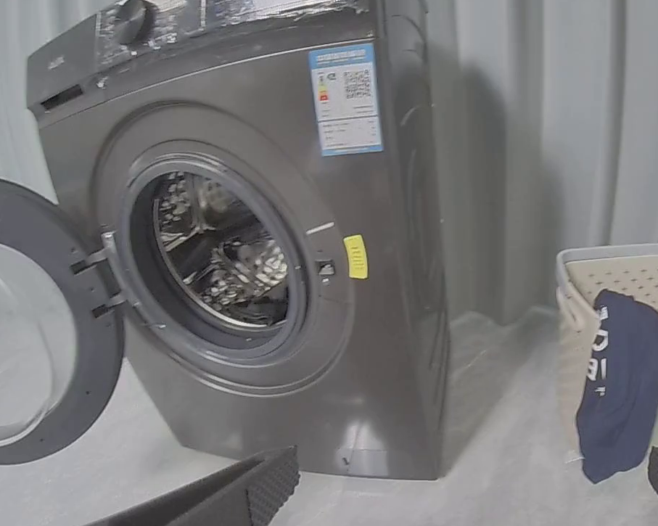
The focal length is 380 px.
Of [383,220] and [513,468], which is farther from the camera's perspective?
[513,468]

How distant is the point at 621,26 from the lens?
1.937 feet

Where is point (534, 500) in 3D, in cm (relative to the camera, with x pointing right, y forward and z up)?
(32.8, 52.4, -42.9)

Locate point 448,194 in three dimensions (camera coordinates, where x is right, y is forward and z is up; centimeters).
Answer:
(29.2, 90.4, 17.5)

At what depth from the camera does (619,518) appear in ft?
1.395

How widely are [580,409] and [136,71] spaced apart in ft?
2.544

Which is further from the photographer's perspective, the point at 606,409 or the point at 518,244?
the point at 518,244

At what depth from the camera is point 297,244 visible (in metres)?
0.483

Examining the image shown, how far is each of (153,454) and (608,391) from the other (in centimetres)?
97.3

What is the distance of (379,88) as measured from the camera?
1.173 feet

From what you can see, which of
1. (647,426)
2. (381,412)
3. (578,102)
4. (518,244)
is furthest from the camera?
(518,244)

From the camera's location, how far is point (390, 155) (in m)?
0.387

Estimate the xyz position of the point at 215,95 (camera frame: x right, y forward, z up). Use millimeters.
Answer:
(-136, 423, 185)

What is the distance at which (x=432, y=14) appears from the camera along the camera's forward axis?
73.2 cm

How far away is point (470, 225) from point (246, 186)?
2.266ft

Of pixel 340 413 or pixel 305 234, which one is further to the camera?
pixel 340 413

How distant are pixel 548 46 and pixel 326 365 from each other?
85.2 centimetres

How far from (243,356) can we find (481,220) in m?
0.663

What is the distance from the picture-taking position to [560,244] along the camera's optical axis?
88.1 cm

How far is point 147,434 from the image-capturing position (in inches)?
36.53

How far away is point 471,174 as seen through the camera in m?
0.893

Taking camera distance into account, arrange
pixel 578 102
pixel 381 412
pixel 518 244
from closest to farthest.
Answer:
pixel 381 412 → pixel 578 102 → pixel 518 244

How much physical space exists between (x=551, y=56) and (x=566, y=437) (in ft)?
2.883
